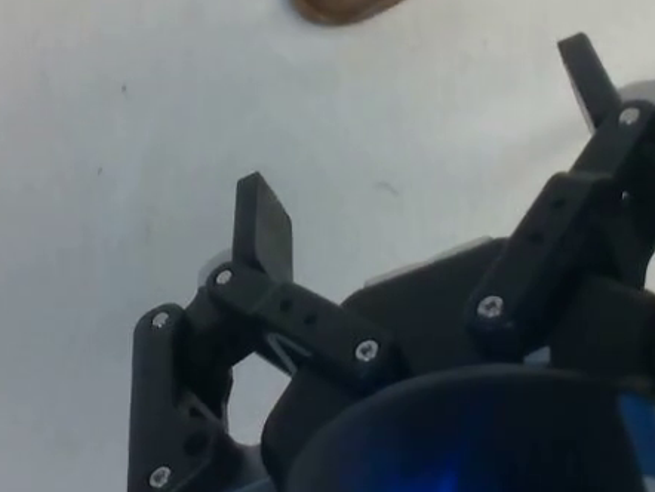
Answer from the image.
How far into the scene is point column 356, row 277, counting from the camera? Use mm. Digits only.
521
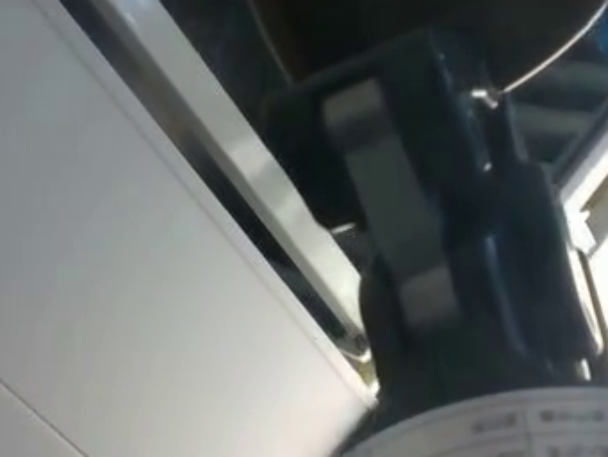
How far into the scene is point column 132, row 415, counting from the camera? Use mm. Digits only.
1716
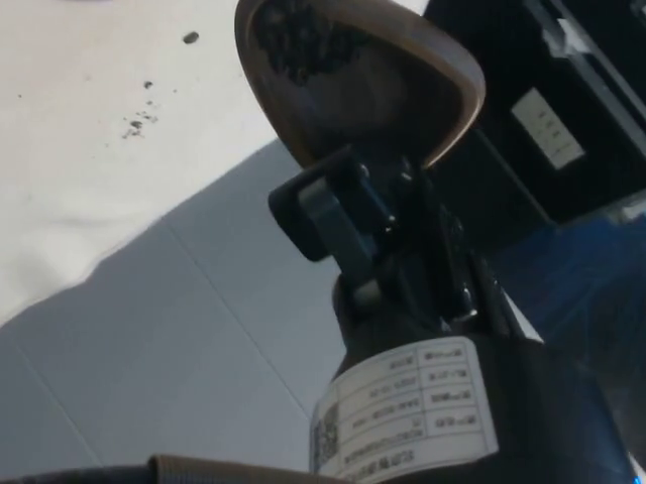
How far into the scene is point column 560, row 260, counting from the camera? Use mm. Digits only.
2218
